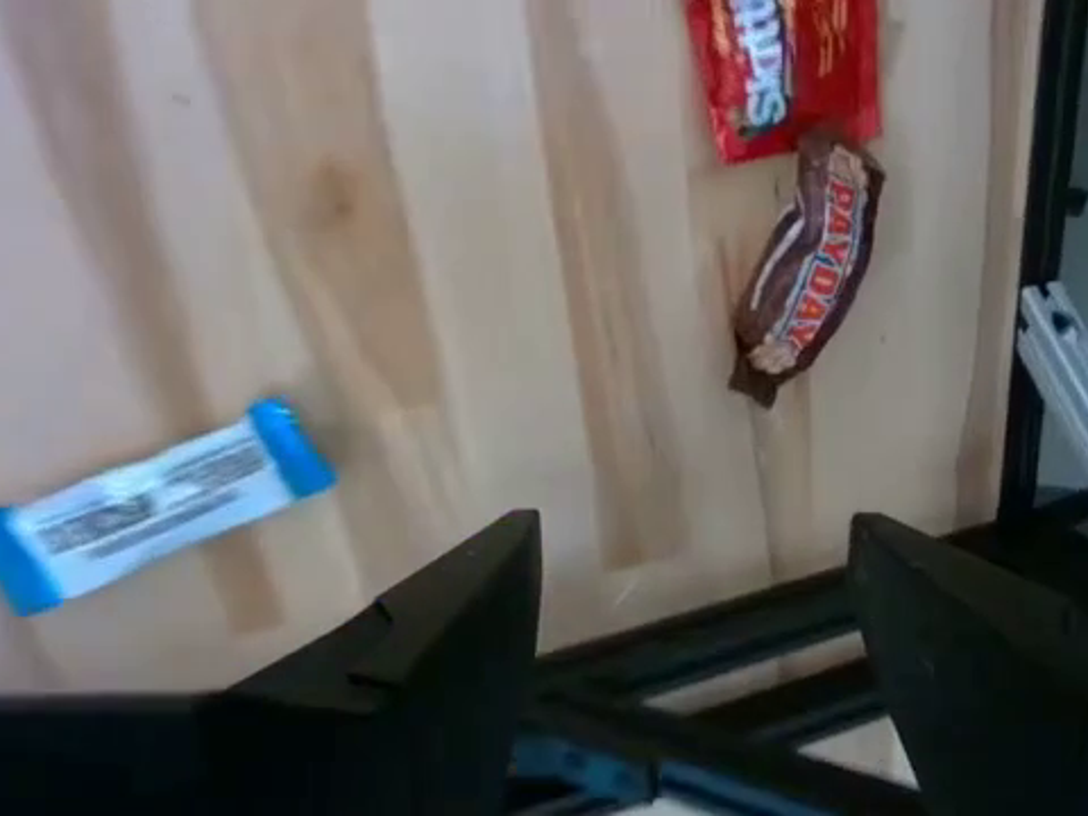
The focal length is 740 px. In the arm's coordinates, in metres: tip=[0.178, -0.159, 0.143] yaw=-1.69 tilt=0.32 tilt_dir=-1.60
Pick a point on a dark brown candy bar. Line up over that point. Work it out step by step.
Dark brown candy bar: at (799, 295)
Where the gripper would land: (521, 338)
Gap right in the image: about 0.086 m
Gap up in the image: about 0.014 m
Image right, in the arm's axes = (cos(yaw), sin(yaw)) = (cos(-1.69), sin(-1.69)) = (-0.119, -0.993)
Image up, in the arm's axes = (-sin(yaw), cos(yaw)) = (0.993, -0.119)
Move = gap right * image right + gap up * image up = 0.086 * (-0.119, -0.993) + 0.014 * (0.993, -0.119) = (0.004, -0.087) m
Goal = tip + move = (0.178, -0.159) + (0.004, -0.087) = (0.182, -0.246) m
Length of the move = sqrt(0.004^2 + (-0.087)^2) = 0.087 m
Lined up before the move (within 0.02 m)? 0.087 >= 0.02, so no
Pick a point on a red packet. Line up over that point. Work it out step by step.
Red packet: at (785, 48)
Where the gripper would land: (521, 338)
Gap right in the image: about 0.085 m
Gap up in the image: about 0.090 m
Image right, in the arm's axes = (cos(yaw), sin(yaw)) = (cos(-1.69), sin(-1.69)) = (-0.119, -0.993)
Image up, in the arm's axes = (-sin(yaw), cos(yaw)) = (0.993, -0.119)
Move = gap right * image right + gap up * image up = 0.085 * (-0.119, -0.993) + 0.090 * (0.993, -0.119) = (0.079, -0.095) m
Goal = tip + move = (0.178, -0.159) + (0.079, -0.095) = (0.257, -0.254) m
Length of the move = sqrt(0.079^2 + (-0.095)^2) = 0.124 m
Lined up before the move (within 0.02 m)? 0.124 >= 0.02, so no
